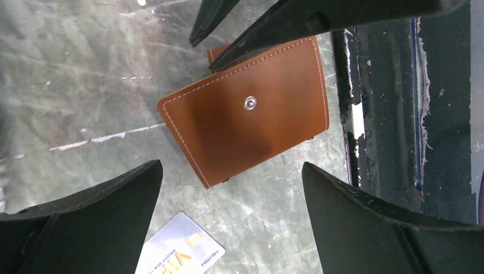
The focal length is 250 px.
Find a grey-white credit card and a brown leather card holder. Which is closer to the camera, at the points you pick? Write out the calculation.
Grey-white credit card: pixel (182, 251), depth ≈ 19.9 cm
Brown leather card holder: pixel (251, 111), depth ≈ 15.8 cm
Compare the depths: 15.8 < 19.9
Answer: brown leather card holder
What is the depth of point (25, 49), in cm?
15.5
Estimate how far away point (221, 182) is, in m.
0.180
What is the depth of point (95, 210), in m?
0.083
